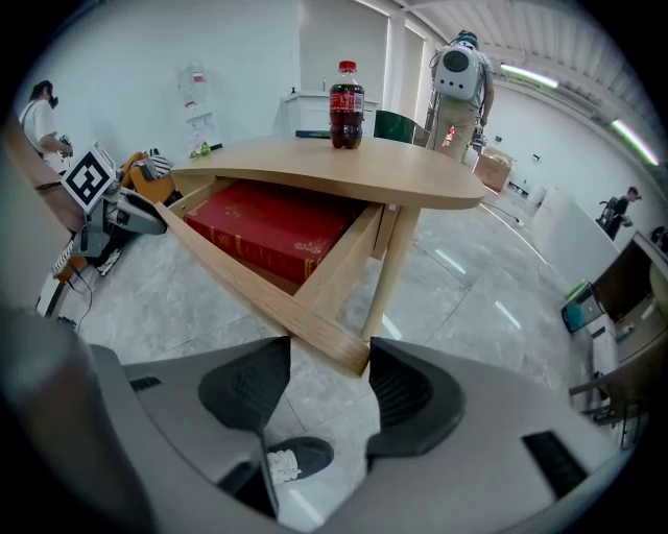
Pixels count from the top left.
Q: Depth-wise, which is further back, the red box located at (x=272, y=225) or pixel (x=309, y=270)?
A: the red box located at (x=272, y=225)
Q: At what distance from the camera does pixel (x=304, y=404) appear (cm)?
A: 33.8 cm
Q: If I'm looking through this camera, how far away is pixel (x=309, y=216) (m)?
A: 0.194 m
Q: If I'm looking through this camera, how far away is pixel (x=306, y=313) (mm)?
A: 89 mm
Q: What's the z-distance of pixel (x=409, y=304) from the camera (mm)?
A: 541 mm
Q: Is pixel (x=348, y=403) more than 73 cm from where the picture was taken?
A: no
